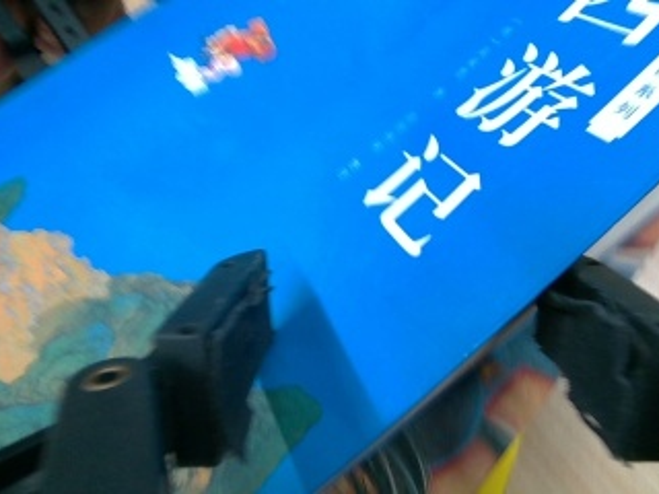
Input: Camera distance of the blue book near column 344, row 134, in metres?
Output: 0.121 metres
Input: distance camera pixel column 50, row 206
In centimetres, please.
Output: 13.5 centimetres
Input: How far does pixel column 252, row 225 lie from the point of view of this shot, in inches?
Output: 4.4 inches
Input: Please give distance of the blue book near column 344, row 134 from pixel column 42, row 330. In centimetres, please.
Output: 8.6 centimetres
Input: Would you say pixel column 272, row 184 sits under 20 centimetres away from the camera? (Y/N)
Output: Y
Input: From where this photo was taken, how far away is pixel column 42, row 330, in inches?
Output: 4.2 inches
